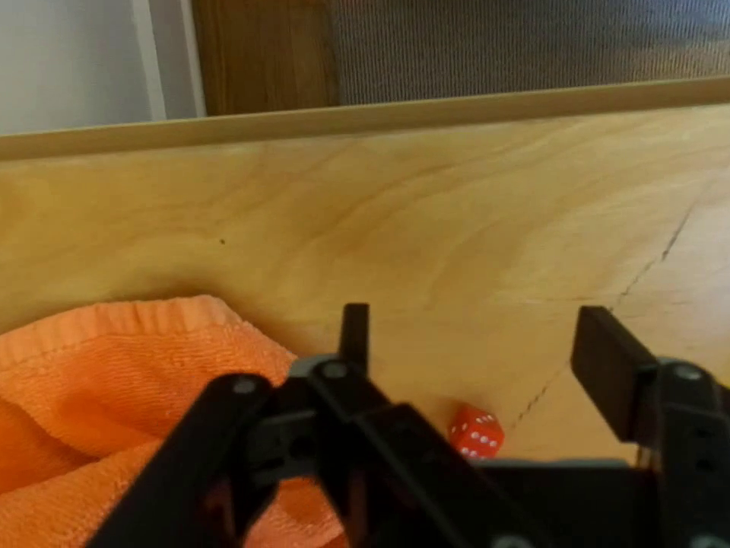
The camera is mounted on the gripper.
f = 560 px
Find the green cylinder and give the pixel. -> not in frame
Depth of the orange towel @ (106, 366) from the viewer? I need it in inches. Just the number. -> 7.9
